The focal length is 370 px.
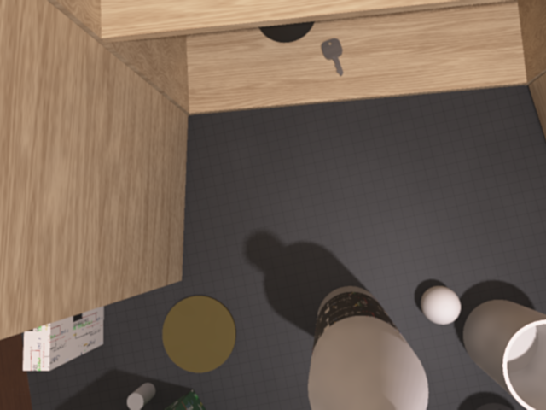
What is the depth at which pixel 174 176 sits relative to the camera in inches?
16.56

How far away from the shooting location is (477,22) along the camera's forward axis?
0.408 m

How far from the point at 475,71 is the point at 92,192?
16.20 inches

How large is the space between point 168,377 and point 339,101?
38.2 cm

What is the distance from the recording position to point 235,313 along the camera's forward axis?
434 millimetres

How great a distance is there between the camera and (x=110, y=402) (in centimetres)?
44.9

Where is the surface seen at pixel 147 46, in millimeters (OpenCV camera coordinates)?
(-117, -149, 356)

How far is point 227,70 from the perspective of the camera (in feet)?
1.477

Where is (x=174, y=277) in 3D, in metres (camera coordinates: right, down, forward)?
(-0.110, 0.081, 0.423)

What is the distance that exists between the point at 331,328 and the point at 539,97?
34.9cm

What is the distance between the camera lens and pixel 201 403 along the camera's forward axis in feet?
1.413

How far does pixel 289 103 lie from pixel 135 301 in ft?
0.984

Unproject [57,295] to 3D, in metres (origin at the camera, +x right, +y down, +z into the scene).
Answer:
(-0.137, 0.058, 0.247)

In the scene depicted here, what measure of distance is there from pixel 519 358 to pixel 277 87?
0.407 meters

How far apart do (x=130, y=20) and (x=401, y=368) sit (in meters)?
0.302

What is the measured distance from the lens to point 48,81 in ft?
0.780

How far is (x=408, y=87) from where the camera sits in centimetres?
41.5

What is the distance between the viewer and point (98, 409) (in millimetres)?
450
